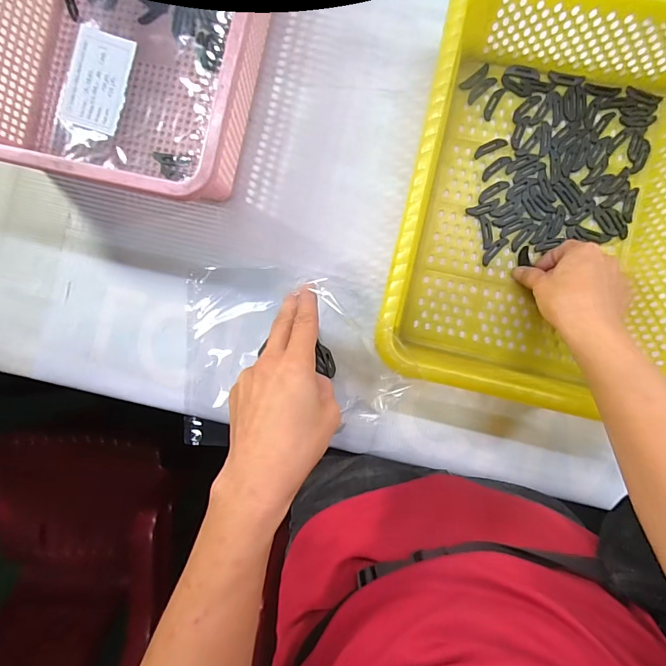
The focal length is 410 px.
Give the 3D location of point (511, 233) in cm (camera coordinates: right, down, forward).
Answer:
(18.7, -10.5, 43.0)

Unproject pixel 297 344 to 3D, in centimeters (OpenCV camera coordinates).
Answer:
(-2.5, 0.8, 28.0)

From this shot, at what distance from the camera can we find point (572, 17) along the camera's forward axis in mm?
366

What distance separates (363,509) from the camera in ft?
1.13

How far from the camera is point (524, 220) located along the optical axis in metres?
0.43

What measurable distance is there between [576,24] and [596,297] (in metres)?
0.26

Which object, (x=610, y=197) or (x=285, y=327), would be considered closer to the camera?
(x=285, y=327)

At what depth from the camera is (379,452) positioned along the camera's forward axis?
443mm

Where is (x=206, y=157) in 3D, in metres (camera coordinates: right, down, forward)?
(-0.101, -0.140, 0.326)

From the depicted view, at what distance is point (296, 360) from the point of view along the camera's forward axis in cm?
26.5

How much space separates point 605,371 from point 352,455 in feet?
0.85

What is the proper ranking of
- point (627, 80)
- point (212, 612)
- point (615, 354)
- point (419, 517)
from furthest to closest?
point (627, 80)
point (419, 517)
point (615, 354)
point (212, 612)

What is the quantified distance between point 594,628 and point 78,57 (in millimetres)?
702

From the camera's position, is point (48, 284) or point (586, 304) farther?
point (48, 284)

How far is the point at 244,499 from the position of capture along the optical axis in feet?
0.76

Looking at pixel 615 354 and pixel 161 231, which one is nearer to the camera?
pixel 615 354

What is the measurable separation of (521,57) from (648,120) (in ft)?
0.47

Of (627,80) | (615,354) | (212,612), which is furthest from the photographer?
(627,80)

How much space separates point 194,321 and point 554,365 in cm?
39.0

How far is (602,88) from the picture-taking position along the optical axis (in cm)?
42.2

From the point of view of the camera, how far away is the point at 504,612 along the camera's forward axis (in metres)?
0.24

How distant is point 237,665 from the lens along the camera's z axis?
238 millimetres

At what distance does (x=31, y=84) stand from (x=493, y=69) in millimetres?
519
